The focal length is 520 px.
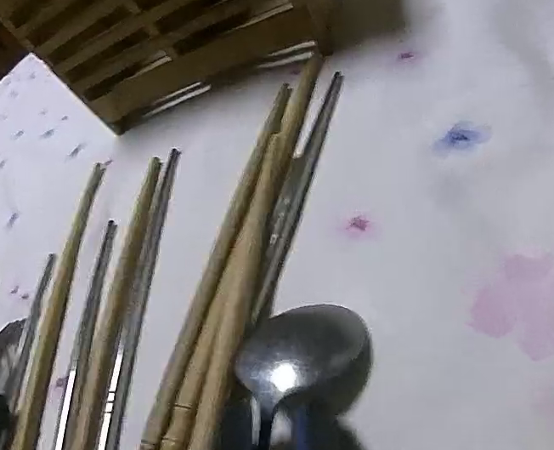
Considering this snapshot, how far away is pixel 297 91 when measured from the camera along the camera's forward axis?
21.6 centimetres

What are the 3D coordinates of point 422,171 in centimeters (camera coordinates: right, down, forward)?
(4.5, -1.7, 15.8)

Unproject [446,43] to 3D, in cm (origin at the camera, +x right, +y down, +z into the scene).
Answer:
(6.7, -7.3, 19.2)

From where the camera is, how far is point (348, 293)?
0.14 meters

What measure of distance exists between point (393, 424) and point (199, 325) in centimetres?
7.3

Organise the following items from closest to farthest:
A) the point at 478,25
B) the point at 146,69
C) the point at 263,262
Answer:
the point at 263,262, the point at 478,25, the point at 146,69

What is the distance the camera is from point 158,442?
141 millimetres

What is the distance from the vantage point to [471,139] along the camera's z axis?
15.6 centimetres

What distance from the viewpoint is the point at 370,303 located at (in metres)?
0.14

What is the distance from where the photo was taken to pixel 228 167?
0.21 metres

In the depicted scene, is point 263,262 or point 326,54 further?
point 326,54

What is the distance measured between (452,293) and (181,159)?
14.7 centimetres

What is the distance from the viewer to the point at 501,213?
134 millimetres

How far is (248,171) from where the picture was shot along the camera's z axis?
199mm

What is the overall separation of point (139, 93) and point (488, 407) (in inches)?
9.16

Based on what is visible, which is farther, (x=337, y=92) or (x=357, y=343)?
(x=337, y=92)

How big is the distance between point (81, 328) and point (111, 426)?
54mm

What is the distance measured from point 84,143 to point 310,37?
0.533 ft

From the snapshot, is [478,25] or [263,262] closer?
[263,262]

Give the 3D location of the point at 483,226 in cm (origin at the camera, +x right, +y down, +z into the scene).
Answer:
(5.6, 0.0, 13.4)

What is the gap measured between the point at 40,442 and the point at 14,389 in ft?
0.12

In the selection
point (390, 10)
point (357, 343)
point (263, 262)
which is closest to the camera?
point (357, 343)

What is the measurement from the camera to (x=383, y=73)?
200 millimetres
